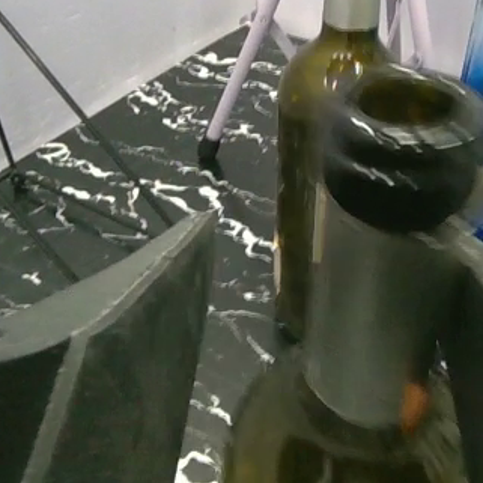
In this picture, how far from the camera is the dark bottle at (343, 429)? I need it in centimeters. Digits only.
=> 12.6
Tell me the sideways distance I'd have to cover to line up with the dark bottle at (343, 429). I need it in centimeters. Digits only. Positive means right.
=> 0.6
